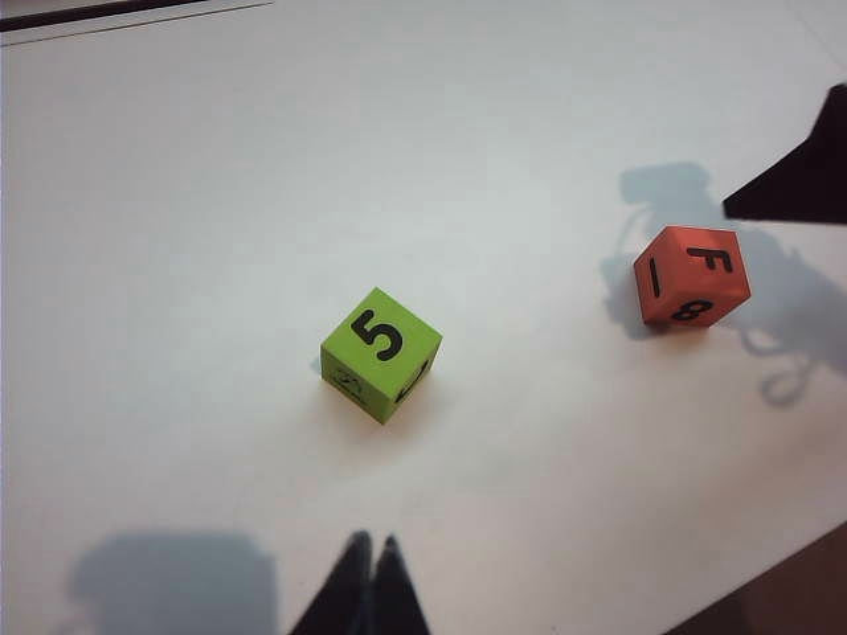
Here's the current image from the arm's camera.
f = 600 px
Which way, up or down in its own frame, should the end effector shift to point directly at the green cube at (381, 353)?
Down.
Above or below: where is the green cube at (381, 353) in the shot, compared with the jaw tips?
Above.
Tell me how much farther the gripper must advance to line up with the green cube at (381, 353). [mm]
Approximately 222 mm.
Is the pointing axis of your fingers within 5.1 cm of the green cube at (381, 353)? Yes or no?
no
